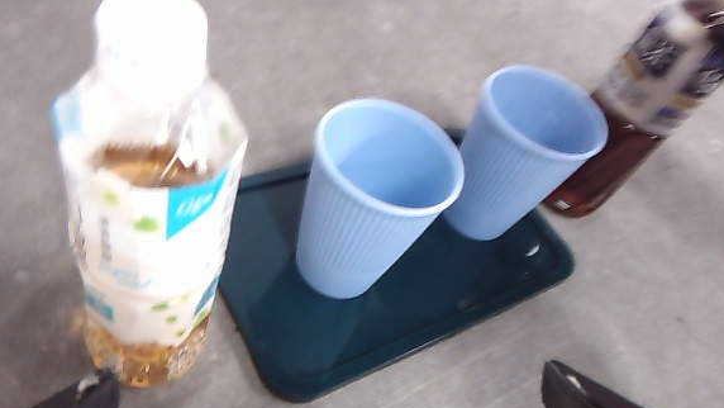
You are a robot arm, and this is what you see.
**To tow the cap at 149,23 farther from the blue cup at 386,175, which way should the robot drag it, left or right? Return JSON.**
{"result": "left"}

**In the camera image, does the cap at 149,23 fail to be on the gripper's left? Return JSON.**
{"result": "no"}

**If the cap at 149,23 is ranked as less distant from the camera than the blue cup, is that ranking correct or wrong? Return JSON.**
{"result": "correct"}

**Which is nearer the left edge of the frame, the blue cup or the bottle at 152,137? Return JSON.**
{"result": "the bottle"}

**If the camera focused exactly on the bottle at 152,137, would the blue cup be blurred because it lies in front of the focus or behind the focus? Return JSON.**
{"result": "behind the focus"}

